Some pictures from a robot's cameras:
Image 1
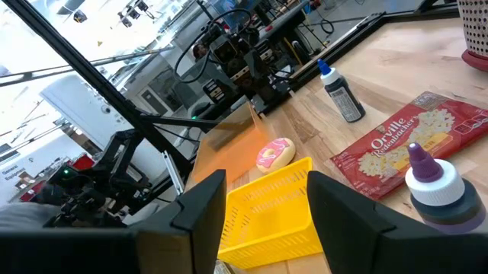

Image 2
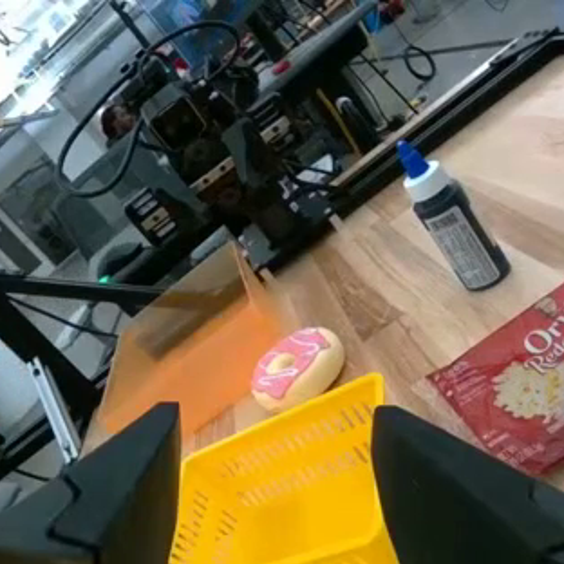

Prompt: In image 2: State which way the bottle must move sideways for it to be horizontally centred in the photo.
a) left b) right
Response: a) left

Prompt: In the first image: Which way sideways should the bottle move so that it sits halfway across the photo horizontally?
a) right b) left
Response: b) left

